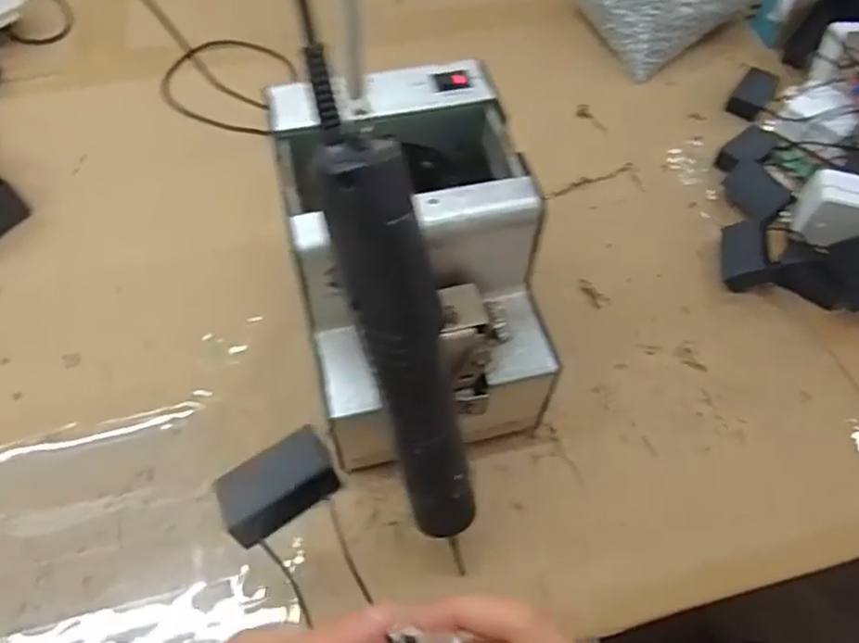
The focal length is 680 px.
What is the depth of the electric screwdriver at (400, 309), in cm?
30.3
